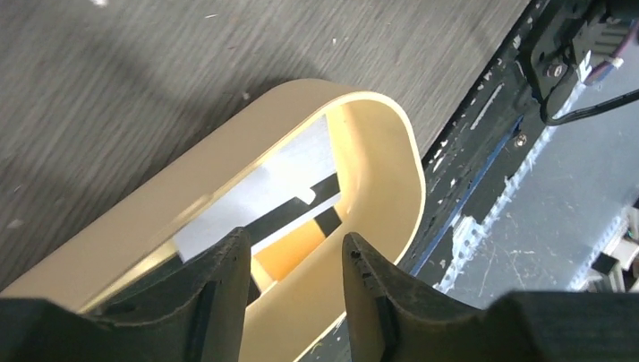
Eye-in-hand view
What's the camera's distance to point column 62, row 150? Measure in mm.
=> 126 mm.
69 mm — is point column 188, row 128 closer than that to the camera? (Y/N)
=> N.
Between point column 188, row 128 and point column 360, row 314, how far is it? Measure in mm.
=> 96 mm.
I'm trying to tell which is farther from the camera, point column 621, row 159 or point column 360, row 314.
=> Point column 621, row 159.
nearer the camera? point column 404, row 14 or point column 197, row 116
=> Point column 197, row 116.
